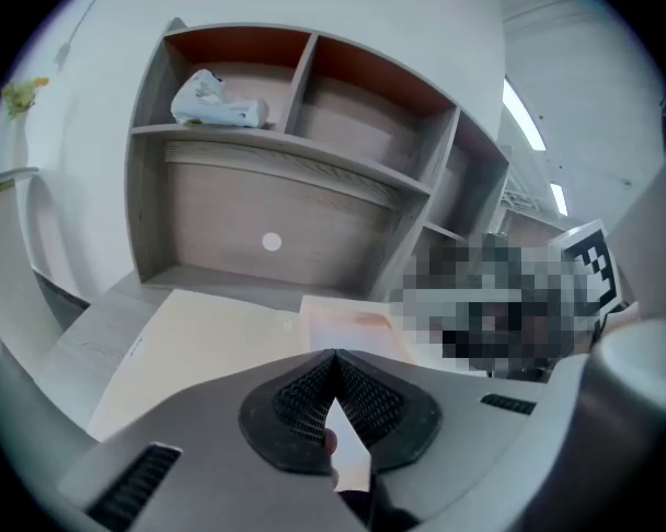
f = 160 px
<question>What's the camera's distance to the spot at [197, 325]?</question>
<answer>Its depth is about 24.7 centimeters.</answer>
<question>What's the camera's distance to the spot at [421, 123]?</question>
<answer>Its depth is about 32.6 centimeters.</answer>
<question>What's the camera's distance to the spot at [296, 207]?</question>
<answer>Its depth is about 39.2 centimeters.</answer>
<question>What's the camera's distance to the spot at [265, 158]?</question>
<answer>Its depth is about 31.3 centimeters.</answer>
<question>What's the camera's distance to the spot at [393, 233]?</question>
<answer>Its depth is about 41.3 centimeters.</answer>
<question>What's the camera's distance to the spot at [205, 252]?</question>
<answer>Its depth is about 39.1 centimeters.</answer>
